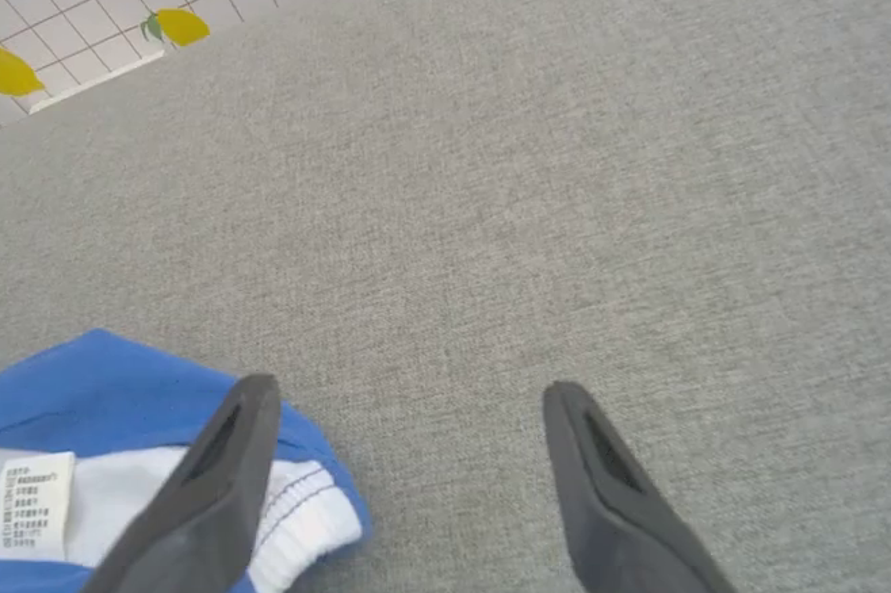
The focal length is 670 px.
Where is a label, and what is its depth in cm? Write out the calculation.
Location: (34, 492)
Opposite edges: (31, 557), (36, 457)
Size in the image = sqrt((36 - 31)^2 + (557 - 457)^2) = 100 px
True size ≈ 2.5 cm
Distance from the camera = focal length * true size / size in the image = 670 * 2.5 / 100 = 16.8 cm
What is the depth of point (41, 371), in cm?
19.0
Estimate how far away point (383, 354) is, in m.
0.183
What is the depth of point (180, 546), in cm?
7.5
